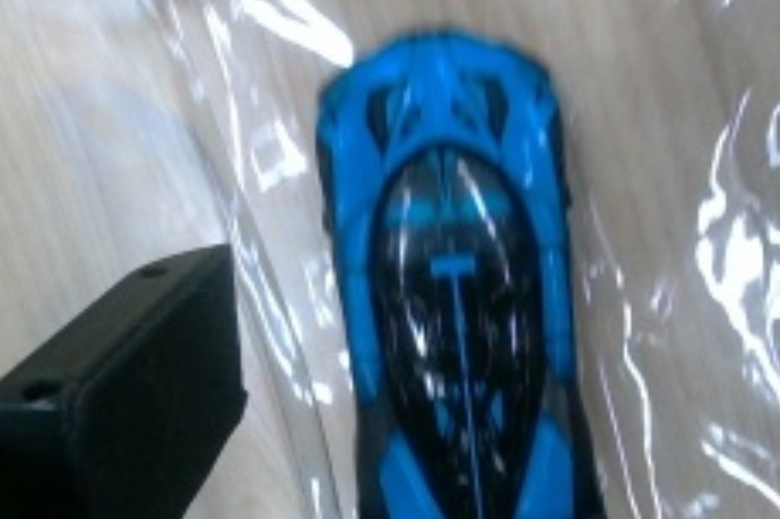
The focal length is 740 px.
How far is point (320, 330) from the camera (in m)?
0.224
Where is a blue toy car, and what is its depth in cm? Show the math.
Pixel: (435, 133)
Edge pixels: (346, 321), (568, 297)
Span in pixels = sqrt((568 - 346)**2 + (321 - 297)**2) = 223 px
Actual span ~ 6.1 cm
Depth = focal length * actual span / span in pixels = 740 * 6.1 / 223 = 20.2 cm
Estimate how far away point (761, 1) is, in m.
0.218
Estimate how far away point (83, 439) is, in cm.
6.4
